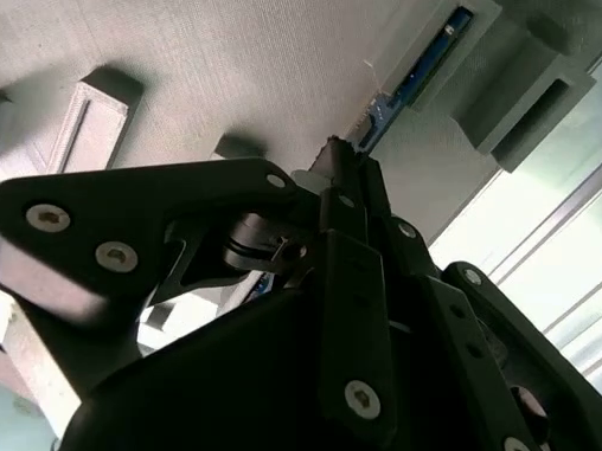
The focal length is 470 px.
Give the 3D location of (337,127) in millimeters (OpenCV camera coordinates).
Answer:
(13, -34, 163)

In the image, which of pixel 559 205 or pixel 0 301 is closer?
pixel 0 301

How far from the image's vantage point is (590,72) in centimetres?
15.1

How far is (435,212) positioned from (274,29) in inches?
3.58

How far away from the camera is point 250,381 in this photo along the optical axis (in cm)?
7.0

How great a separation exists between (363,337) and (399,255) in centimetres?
4.1

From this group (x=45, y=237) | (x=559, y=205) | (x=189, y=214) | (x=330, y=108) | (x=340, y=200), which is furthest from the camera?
(x=559, y=205)

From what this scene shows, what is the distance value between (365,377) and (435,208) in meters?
0.122

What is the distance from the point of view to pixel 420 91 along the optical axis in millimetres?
129

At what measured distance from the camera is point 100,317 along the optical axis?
7.2 centimetres

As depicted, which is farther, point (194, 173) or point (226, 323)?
point (194, 173)

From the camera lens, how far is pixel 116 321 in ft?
0.240

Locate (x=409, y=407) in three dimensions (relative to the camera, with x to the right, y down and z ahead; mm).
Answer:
(18, 30, 77)

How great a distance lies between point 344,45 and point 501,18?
0.049 m

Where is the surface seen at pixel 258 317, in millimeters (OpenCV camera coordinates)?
(-7, 16, 81)

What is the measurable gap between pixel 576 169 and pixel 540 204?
0.018 meters

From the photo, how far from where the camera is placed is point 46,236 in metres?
0.073

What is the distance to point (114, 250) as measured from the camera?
0.252 feet

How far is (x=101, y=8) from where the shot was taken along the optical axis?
144 mm

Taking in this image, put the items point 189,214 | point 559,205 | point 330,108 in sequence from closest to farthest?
point 189,214 → point 330,108 → point 559,205

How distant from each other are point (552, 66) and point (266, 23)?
0.085m

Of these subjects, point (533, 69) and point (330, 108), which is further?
point (330, 108)

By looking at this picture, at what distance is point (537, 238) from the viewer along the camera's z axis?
0.626 feet
